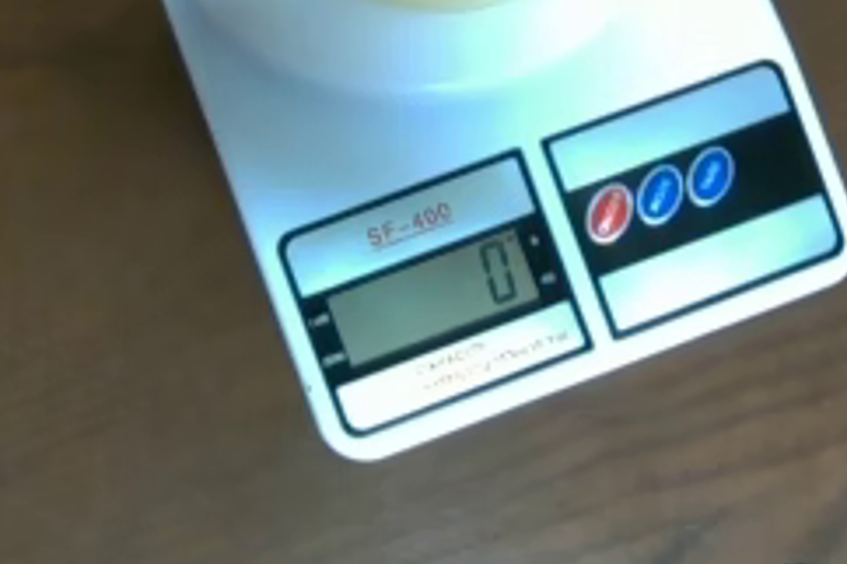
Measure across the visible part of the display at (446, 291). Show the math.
Real size ≈ 5.1 cm
Edge pixels: (340, 331), (528, 262)
Size in pixels = sqrt((528 - 340)^2 + (331 - 262)^2) = 200 px
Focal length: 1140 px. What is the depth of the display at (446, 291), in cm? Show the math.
Distance = focal length * real size / size in pixels = 1140 * 5.1 / 200 = 29.1 cm
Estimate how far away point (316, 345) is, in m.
0.29
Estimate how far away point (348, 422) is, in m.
0.29
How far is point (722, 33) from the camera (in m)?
0.30
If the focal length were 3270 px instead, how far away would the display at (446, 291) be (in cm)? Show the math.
Distance = focal length * real size / size in pixels = 3270 * 5.1 / 200 = 83.4 cm
